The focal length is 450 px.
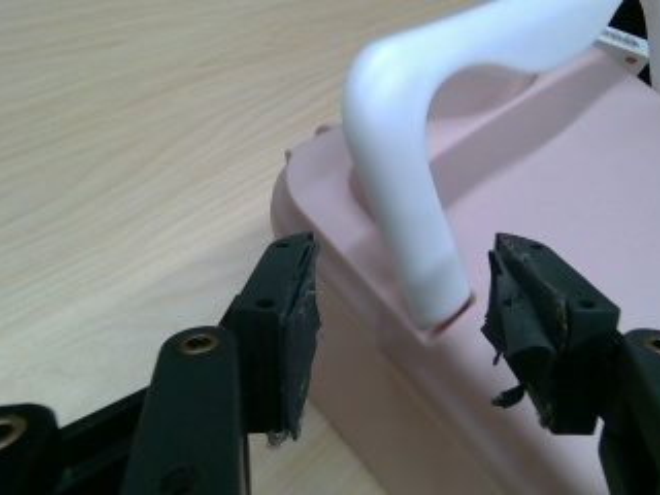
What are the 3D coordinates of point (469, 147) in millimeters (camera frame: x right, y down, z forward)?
(58, -42, 182)

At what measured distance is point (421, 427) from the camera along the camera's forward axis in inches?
6.16

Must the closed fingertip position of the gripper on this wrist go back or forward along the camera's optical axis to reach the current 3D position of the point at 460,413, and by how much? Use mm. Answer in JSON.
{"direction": "forward", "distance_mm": 22}

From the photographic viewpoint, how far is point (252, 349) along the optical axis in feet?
0.251

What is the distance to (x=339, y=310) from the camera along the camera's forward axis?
6.35 inches

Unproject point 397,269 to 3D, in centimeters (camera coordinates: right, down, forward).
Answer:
(2.0, 0.6, 13.2)

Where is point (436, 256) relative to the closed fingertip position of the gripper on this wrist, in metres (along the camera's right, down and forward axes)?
(0.011, -0.004, 0.014)

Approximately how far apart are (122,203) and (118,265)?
0.048 meters

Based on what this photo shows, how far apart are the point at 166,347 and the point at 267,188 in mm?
270

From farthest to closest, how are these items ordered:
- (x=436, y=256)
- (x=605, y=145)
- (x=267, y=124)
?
(x=267, y=124) > (x=605, y=145) > (x=436, y=256)

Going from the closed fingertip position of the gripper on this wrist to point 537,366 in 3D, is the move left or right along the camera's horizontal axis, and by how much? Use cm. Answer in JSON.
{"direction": "right", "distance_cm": 1.8}

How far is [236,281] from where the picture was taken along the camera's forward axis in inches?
11.40

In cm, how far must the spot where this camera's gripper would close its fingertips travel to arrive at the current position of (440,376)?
4.4

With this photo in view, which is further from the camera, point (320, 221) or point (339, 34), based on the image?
point (339, 34)

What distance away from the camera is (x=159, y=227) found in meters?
0.301

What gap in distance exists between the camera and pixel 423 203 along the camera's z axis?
12.2cm

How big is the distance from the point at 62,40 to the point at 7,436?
415mm

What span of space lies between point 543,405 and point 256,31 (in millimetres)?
442

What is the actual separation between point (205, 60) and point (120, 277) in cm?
21.9

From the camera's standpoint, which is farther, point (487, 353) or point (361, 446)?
point (361, 446)

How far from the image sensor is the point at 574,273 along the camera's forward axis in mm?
82

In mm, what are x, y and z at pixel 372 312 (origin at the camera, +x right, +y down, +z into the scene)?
(14, 22, 148)

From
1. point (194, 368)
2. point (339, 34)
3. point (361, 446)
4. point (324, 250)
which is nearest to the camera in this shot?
point (194, 368)

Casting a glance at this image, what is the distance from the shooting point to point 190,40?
1.347ft

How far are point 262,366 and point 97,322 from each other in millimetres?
221

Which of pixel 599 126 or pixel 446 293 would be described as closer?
pixel 446 293

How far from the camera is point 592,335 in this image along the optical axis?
7.1 centimetres
